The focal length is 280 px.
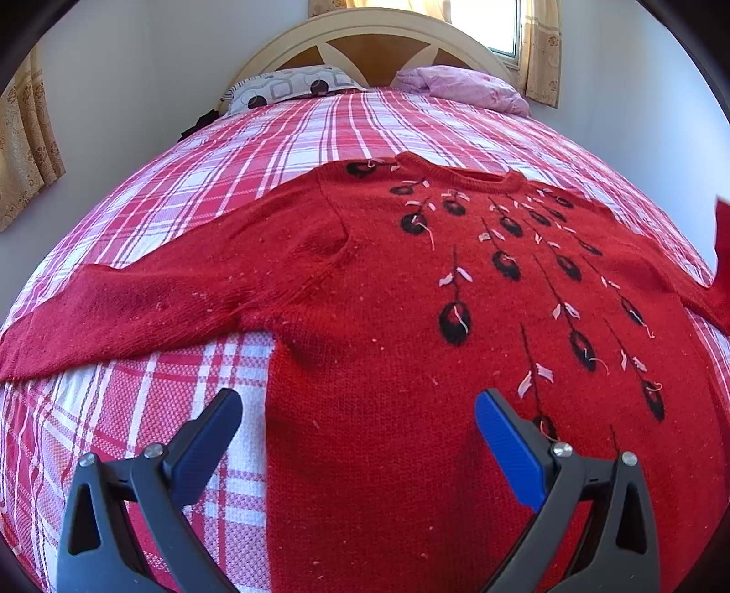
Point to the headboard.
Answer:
(365,27)

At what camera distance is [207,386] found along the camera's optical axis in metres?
0.126

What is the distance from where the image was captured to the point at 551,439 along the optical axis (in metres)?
0.096

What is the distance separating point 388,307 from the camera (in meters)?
0.151

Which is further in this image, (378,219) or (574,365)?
(378,219)

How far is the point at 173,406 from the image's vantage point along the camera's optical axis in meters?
0.118

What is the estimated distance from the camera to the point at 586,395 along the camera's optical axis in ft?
0.352

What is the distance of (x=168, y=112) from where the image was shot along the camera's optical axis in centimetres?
116.9

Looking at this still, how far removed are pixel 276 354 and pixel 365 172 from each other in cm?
21.3

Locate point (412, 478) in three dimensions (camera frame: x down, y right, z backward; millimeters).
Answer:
(66, 22, -94)

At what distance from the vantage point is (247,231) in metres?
0.210

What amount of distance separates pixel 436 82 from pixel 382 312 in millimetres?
1234

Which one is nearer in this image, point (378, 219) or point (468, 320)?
point (468, 320)

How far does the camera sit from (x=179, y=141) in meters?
1.106

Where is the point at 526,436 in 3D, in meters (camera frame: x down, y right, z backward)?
(0.039, 0.053, -0.069)

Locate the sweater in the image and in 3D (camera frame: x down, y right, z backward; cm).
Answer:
[411,319], at (0.5, 2.9, -14.5)

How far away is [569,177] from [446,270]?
40.5 cm

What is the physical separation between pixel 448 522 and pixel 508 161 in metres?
0.466

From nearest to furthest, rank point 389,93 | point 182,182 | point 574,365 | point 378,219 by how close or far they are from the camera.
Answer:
point 574,365 → point 378,219 → point 182,182 → point 389,93
